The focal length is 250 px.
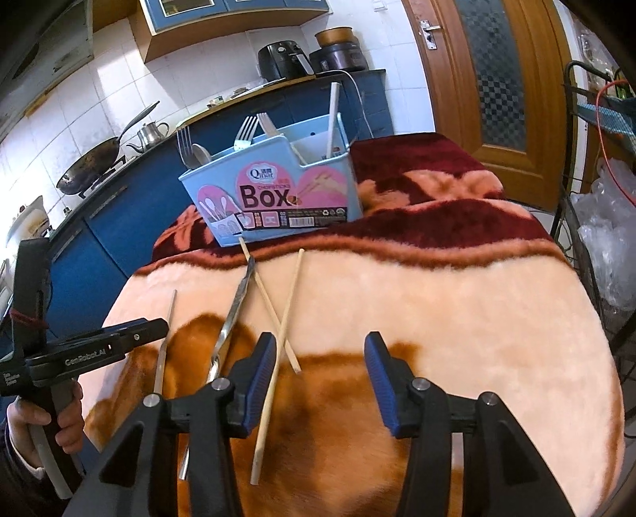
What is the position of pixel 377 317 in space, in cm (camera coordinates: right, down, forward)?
(3.8, 2.7, 15.5)

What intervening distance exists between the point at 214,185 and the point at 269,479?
0.261 metres

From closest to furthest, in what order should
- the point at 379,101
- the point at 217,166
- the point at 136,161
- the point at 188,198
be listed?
the point at 217,166
the point at 136,161
the point at 188,198
the point at 379,101

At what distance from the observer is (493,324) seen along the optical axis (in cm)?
12.1

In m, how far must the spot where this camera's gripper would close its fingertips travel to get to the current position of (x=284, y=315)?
0.051

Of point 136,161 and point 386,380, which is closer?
point 386,380

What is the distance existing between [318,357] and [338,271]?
7.5cm

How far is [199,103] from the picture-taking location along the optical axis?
3.026 feet

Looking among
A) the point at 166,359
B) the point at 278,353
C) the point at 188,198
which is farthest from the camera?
the point at 188,198

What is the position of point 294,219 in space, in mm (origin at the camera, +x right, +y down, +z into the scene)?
(-25, -59, 250)

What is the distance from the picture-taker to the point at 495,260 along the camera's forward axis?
152 mm

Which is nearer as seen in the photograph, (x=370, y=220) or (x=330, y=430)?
(x=330, y=430)

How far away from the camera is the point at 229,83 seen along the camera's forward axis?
972 millimetres

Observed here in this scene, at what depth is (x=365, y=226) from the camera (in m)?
0.228

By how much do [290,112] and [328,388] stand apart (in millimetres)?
1005

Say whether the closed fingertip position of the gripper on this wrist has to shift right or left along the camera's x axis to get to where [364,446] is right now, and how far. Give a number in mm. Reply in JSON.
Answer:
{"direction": "right", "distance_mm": 22}

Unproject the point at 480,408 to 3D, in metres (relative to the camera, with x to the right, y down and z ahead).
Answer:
(0.055, 0.045, 0.061)

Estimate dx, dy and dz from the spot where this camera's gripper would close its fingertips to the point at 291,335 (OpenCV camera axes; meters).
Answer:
(-0.020, 0.005, 0.038)

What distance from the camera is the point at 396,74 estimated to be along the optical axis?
1012 millimetres

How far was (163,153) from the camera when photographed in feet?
1.871

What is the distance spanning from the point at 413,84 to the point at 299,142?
1337mm

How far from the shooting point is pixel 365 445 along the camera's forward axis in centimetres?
10.1

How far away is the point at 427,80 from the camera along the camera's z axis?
889 mm

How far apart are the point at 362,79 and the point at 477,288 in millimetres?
1366

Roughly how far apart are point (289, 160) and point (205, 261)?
0.529 feet

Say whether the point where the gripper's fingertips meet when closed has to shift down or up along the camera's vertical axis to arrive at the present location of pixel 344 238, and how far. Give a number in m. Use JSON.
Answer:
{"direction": "up", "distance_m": 0.071}
